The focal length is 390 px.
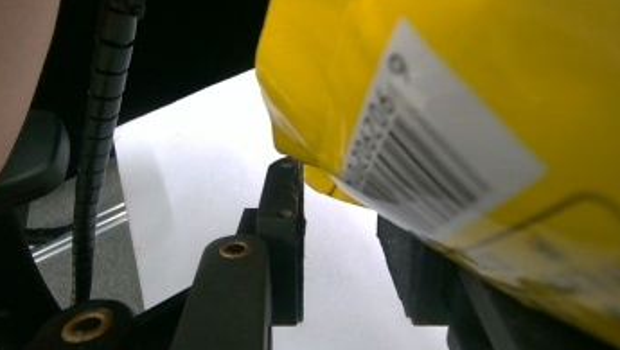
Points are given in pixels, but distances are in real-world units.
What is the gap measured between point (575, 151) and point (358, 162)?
31 millimetres

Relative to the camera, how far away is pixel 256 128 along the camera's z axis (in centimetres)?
34.2

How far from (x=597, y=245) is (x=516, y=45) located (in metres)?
0.029

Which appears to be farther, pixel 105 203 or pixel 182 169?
pixel 105 203

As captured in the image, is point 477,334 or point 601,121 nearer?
point 601,121

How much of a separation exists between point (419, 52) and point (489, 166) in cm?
1.6

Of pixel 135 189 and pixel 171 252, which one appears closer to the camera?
pixel 171 252

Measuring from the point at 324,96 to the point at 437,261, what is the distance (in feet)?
0.132

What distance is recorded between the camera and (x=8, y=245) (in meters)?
0.276

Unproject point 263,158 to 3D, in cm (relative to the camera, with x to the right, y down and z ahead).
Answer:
(-3.8, -1.3, 31.6)

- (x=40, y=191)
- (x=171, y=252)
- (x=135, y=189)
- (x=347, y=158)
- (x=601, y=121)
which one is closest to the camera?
(x=601, y=121)

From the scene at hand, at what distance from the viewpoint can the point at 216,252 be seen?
72 millimetres

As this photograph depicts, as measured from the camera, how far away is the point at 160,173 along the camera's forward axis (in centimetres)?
32.9

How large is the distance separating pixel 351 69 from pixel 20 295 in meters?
0.351

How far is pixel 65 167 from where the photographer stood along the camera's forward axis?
24.8 cm

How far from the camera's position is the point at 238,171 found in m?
0.312

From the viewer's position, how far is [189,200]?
303 millimetres

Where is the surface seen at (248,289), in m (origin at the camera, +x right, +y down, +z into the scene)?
(-0.010, 0.018, 0.063)

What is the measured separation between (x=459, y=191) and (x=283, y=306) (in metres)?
0.046

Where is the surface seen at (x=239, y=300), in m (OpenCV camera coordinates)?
(-0.011, 0.019, 0.061)

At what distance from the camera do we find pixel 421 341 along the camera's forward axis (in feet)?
0.679

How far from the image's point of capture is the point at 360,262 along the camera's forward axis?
0.796ft

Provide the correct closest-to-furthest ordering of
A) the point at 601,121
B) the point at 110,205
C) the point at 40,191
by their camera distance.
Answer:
1. the point at 601,121
2. the point at 40,191
3. the point at 110,205
